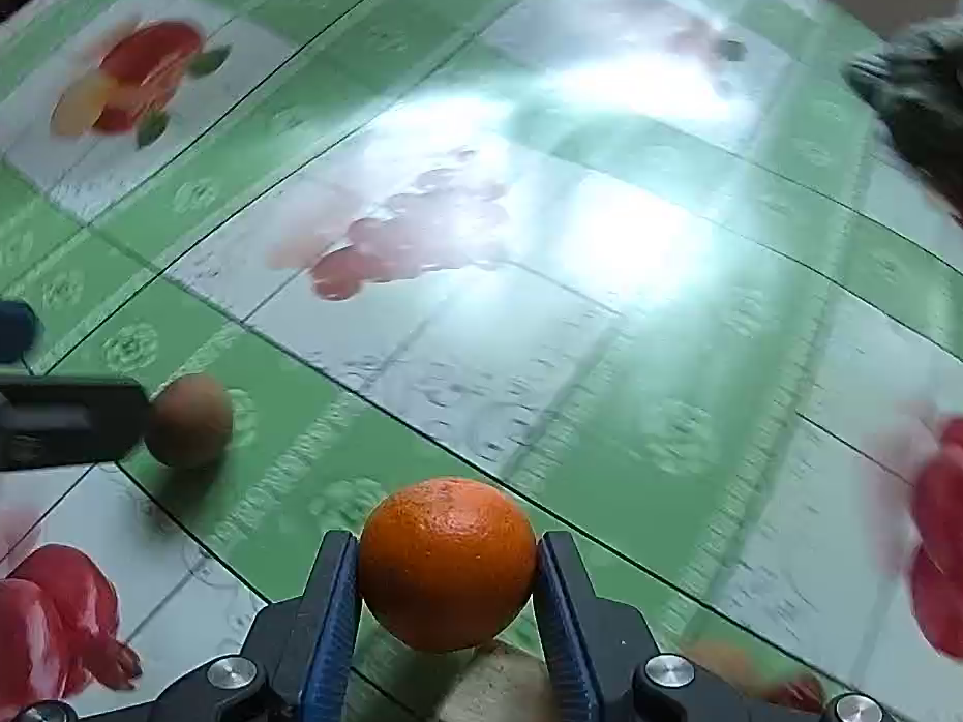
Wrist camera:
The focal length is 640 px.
> To crop away whatever lies beyond the orange at pixel (450, 544), on the side opposite the brown fruit at pixel (191, 414), which edge of the image would you trim, right or left?
Right
> Reading the picture like a line of English text, which of the brown fruit at pixel (191, 414) or the orange at pixel (450, 544) would you reach last?
The orange
